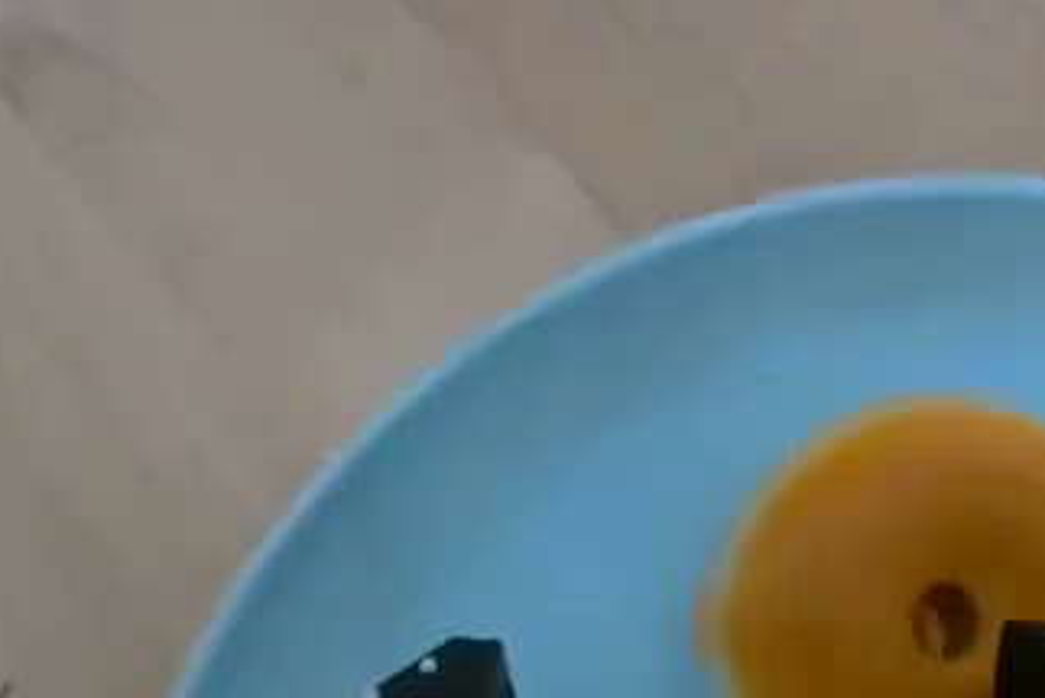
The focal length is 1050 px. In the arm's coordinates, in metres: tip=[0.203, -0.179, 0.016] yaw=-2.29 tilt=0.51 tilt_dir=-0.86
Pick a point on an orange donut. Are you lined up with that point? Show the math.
Orange donut: pixel (933, 624)
Going straight down, the gripper lands at: (751, 670)
Offset right in the image ~ 0.019 m
Offset up in the image ~ 0.004 m
Image right, in the arm's axes = (cos(yaw), sin(yaw)) = (cos(-2.29), sin(-2.29)) = (-0.659, -0.752)
Image up, in the arm's axes = (-sin(yaw), cos(yaw)) = (0.752, -0.659)
Move = offset right * image right + offset up * image up = 0.019 * (-0.659, -0.752) + 0.004 * (0.752, -0.659) = (-0.010, -0.017) m
New position = tip + move = (0.203, -0.179) + (-0.010, -0.017) = (0.193, -0.196) m
Distance to move = sqrt((-0.010)**2 + (-0.017)**2) = 0.01972 m
Lined up (within 0.02 m)? 0.01972 < 0.02, so yes
